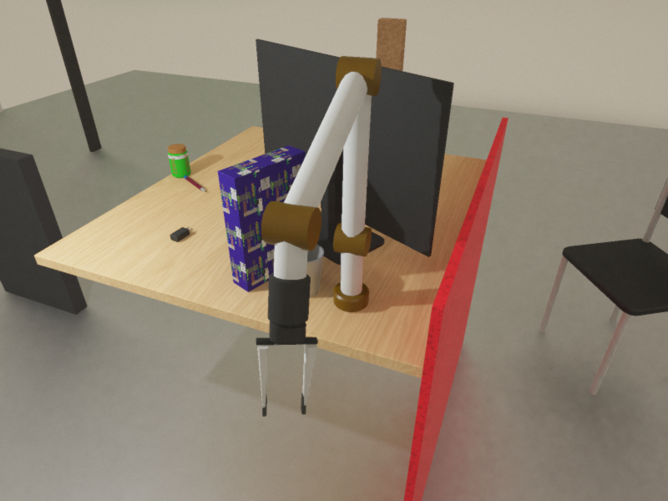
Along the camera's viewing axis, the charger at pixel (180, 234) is 4.2ft out.
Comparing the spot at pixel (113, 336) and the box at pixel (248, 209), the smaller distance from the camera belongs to the box at pixel (248, 209).
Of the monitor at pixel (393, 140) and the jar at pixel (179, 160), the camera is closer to the monitor.
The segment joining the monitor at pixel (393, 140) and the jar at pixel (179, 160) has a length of 2.8ft.
